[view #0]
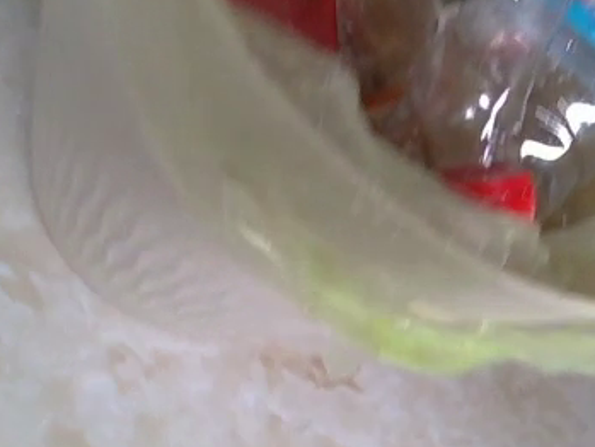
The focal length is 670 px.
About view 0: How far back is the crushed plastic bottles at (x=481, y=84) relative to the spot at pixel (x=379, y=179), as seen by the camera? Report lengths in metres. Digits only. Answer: 0.067
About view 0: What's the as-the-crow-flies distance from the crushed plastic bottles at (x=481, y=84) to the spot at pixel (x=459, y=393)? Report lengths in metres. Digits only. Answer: 0.347
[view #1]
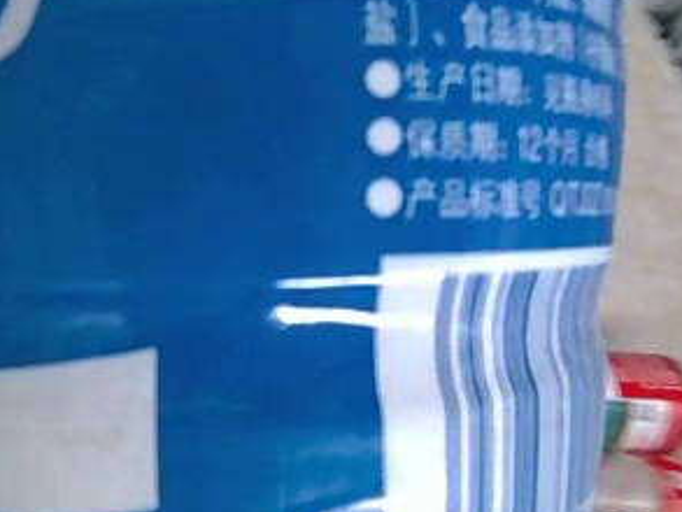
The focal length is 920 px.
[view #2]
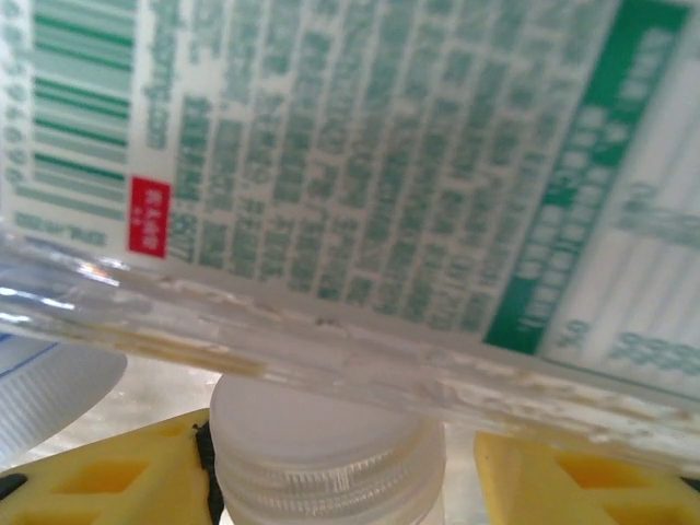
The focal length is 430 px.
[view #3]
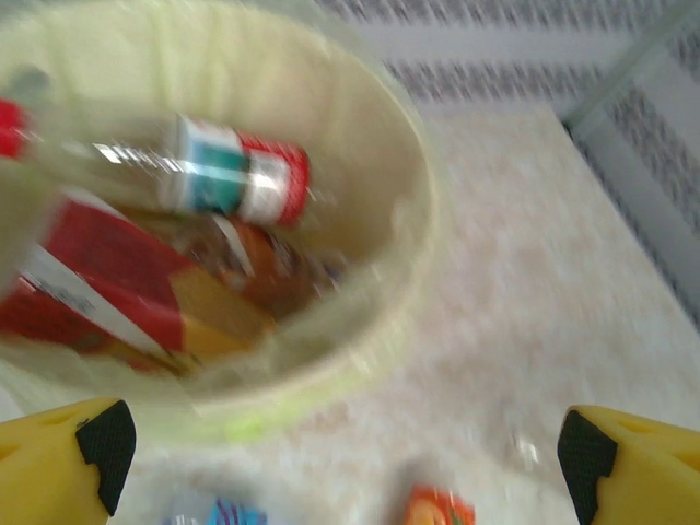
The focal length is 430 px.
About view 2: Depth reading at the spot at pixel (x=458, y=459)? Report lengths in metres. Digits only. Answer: 0.117
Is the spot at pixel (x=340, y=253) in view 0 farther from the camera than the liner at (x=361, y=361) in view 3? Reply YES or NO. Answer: NO.
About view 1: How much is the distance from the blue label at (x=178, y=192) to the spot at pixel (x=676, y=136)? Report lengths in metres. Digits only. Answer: 0.769
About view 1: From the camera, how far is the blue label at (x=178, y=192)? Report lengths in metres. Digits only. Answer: 0.056
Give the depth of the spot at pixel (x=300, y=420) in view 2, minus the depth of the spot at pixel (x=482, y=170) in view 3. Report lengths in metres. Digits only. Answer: -0.638
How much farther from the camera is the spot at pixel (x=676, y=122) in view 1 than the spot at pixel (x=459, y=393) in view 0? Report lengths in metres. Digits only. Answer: 0.285
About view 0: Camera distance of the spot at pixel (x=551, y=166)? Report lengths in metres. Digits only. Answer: 0.203
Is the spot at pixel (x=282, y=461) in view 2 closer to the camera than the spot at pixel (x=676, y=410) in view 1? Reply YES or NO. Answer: YES.
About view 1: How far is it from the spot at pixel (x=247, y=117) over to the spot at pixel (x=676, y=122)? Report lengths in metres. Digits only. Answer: 0.776
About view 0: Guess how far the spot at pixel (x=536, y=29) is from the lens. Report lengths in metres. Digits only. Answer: 0.192
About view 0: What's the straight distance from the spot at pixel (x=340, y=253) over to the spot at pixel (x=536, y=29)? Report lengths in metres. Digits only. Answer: 0.095
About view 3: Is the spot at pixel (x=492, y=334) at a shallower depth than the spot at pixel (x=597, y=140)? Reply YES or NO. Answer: YES.
